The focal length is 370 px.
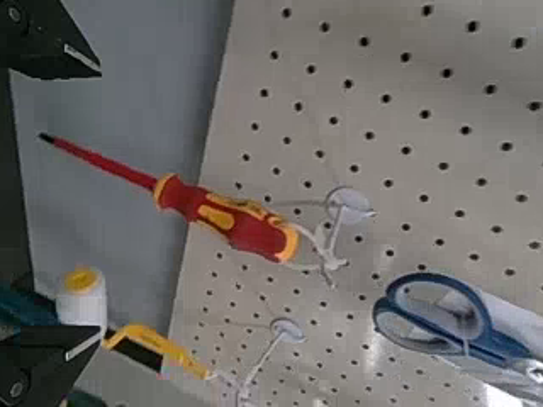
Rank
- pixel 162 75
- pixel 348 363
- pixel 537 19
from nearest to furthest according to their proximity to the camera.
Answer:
pixel 537 19
pixel 162 75
pixel 348 363

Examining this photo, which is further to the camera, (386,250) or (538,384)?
(386,250)

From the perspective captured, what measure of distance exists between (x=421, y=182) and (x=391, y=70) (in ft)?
0.281

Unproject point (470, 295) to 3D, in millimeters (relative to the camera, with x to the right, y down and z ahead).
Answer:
(113, 52, 205)

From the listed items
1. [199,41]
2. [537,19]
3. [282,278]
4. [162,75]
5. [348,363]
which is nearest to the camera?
[537,19]

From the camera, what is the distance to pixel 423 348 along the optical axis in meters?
0.245

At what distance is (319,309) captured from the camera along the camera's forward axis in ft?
1.204

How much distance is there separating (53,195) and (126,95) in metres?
0.202

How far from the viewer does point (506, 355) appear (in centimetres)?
21.7

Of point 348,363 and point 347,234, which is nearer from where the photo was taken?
point 347,234

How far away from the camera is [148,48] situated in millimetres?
330

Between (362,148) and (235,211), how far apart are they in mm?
114

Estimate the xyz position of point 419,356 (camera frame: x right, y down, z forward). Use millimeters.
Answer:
(144, 150, 354)

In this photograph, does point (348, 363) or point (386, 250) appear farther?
point (348, 363)

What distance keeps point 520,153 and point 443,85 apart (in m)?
0.070

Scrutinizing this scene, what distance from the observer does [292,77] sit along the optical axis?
275 millimetres

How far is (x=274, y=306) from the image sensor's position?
1.263 ft

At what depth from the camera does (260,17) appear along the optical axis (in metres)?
0.264

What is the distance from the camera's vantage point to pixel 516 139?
0.800 feet

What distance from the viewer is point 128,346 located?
0.554m

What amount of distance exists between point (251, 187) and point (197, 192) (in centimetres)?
9.3

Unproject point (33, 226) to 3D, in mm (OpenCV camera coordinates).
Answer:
(-338, 33, 521)

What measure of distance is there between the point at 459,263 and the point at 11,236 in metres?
0.564
